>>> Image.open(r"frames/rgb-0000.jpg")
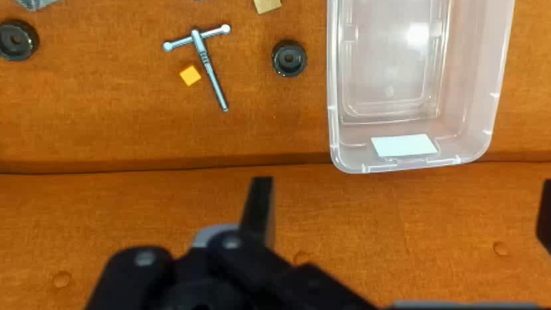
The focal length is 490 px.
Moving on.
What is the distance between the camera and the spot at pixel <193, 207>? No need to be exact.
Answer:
879 mm
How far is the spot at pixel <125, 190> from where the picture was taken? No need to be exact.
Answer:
926 mm
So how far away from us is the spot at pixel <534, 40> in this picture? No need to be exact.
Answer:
859 mm
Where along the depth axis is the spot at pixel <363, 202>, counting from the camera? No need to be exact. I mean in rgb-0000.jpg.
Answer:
869 mm
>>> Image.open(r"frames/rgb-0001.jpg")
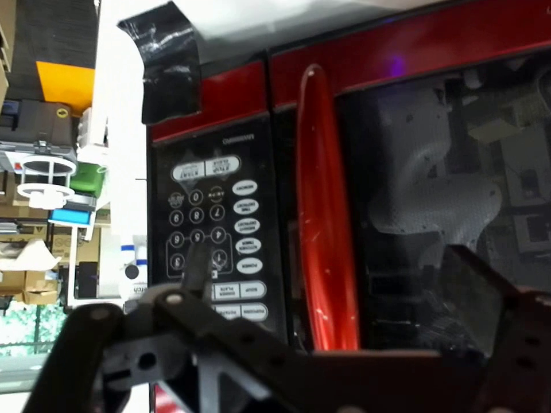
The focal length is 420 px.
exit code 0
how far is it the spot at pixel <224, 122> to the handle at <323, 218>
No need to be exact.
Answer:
111 mm
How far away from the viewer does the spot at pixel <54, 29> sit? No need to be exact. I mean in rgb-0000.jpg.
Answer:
864 mm
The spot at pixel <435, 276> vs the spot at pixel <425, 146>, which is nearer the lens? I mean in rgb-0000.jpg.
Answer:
the spot at pixel <435, 276>
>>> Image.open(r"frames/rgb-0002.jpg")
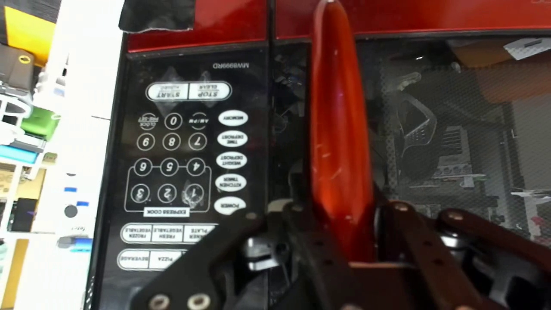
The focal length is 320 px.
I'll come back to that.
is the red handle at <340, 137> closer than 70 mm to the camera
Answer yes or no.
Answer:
no
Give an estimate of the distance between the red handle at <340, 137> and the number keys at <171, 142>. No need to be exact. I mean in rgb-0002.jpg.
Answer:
105 mm
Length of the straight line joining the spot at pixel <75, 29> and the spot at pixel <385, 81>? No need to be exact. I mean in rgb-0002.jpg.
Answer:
330 mm
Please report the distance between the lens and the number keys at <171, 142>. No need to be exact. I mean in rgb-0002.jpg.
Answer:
193 mm
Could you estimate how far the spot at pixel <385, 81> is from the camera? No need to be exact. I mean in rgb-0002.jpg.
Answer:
196 mm
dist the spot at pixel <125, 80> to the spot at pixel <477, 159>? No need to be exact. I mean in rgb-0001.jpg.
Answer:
289 mm
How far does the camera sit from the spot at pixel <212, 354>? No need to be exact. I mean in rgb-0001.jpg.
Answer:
90 mm
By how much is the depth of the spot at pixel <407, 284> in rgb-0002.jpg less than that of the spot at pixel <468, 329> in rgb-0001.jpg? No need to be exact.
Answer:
55 mm
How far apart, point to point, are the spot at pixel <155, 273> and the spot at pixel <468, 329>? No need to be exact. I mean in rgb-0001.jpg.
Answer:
217 mm
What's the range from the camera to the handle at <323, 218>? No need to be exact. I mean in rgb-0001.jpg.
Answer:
229 mm
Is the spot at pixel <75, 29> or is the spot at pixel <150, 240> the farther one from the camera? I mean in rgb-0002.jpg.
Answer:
the spot at pixel <75, 29>
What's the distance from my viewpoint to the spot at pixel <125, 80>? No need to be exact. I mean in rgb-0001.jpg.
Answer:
367 mm
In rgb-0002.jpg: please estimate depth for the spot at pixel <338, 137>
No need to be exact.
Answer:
144 mm
